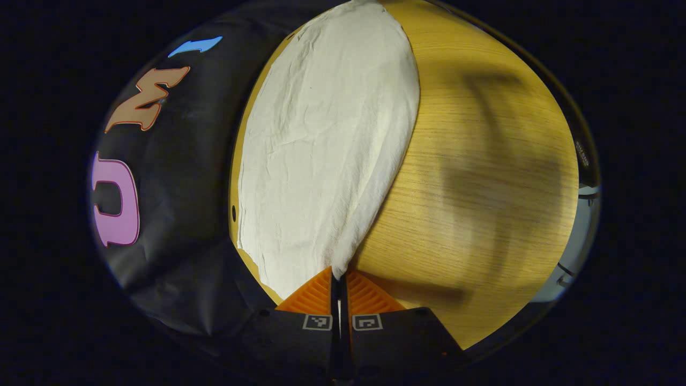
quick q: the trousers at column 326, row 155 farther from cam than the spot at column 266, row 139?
no
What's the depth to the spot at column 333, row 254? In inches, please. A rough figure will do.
Maybe 5 inches.
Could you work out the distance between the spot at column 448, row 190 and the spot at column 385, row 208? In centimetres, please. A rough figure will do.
4 centimetres
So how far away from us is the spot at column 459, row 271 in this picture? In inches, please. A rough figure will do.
The spot at column 459, row 271 sits about 3 inches away.
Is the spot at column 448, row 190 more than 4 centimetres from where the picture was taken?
yes
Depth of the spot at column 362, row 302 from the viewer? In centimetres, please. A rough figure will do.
8 centimetres, roughly.
